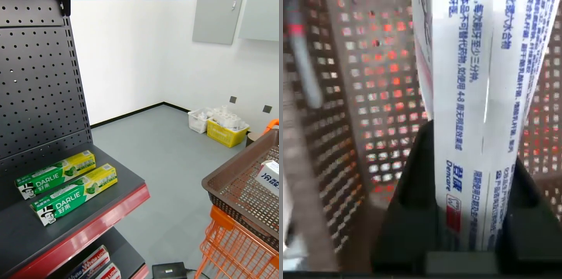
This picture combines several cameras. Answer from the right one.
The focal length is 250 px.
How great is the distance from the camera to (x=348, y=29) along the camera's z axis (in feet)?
0.76

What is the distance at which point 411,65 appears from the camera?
0.802 feet

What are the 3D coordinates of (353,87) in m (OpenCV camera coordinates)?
(-0.065, -0.049, 0.246)

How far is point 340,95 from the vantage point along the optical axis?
9.39 inches

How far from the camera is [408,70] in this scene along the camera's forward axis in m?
0.24

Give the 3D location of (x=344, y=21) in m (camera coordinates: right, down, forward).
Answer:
(-0.068, -0.104, 0.228)

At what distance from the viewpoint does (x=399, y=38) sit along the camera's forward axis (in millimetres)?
236

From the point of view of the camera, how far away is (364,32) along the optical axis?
9.14 inches

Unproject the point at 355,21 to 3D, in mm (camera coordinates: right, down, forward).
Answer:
(-59, -105, 229)

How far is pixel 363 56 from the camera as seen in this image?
238 mm

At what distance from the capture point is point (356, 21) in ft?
0.75

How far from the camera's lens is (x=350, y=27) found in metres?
0.23
